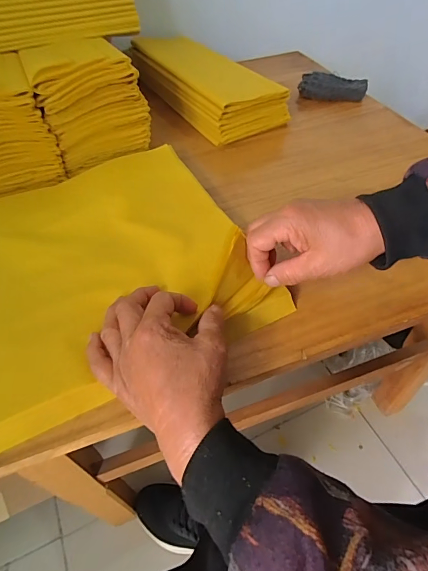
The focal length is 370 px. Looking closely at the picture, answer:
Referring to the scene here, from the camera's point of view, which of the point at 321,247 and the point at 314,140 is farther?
the point at 314,140

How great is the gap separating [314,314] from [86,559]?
59.4 centimetres

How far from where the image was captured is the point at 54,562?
0.62m

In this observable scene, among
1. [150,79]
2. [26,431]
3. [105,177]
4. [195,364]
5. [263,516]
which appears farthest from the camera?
[150,79]

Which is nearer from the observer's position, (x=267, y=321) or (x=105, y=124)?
(x=267, y=321)

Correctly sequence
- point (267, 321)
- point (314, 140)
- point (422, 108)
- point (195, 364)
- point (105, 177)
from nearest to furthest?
point (195, 364), point (267, 321), point (105, 177), point (314, 140), point (422, 108)

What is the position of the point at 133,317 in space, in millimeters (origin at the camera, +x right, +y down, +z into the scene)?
(-65, 26, 297)

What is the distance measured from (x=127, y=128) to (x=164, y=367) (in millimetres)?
358

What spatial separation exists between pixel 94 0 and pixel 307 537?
668 millimetres

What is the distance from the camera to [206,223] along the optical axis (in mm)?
404

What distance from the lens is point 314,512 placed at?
0.652ft

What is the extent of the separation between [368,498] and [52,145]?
745 mm

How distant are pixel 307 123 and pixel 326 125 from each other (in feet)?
0.10

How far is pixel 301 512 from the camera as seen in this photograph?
196mm

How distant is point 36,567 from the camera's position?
2.030 feet

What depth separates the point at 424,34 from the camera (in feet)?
3.44

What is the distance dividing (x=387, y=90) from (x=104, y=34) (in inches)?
38.37

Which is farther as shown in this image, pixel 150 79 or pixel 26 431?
pixel 150 79

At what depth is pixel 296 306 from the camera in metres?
0.35

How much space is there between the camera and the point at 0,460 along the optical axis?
279mm

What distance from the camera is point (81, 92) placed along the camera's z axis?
0.43 meters

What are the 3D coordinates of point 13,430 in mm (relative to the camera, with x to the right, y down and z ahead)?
(-152, 110, 280)

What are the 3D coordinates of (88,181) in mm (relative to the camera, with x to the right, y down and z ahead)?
(-158, -132, 467)
